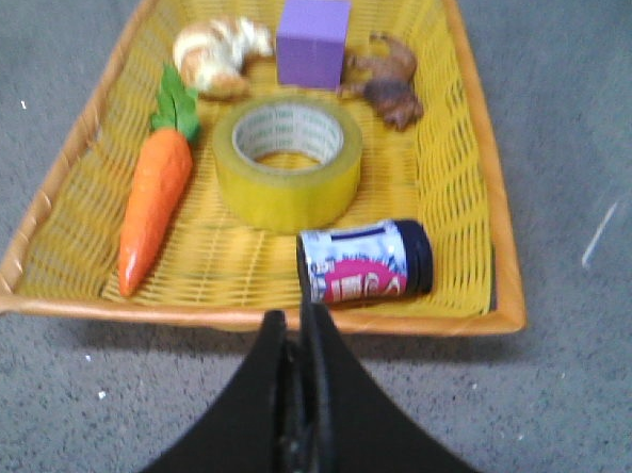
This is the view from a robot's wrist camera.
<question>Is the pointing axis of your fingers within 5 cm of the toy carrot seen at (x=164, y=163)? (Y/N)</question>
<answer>N</answer>
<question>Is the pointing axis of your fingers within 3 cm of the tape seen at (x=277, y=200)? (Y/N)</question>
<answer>N</answer>
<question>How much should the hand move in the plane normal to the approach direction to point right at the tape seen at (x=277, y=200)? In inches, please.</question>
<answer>0.5 in left and 2.0 in down</answer>
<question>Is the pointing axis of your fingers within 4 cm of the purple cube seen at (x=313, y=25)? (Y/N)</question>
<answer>N</answer>
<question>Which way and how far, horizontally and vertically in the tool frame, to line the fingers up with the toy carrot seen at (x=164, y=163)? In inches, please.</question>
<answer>3.8 in left and 1.5 in down</answer>
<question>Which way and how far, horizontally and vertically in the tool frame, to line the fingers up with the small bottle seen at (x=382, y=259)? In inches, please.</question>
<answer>2.0 in right and 2.7 in down</answer>
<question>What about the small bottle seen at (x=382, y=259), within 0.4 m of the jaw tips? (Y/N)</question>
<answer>Y</answer>
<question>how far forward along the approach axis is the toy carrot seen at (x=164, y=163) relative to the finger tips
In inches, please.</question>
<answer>~11.0 in</answer>
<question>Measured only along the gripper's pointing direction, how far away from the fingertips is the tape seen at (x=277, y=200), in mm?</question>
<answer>~237 mm</answer>
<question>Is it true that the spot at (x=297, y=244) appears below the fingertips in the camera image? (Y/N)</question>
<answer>N</answer>
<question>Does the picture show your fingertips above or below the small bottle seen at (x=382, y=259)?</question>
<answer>below</answer>
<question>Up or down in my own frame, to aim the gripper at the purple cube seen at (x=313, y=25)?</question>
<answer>up</answer>
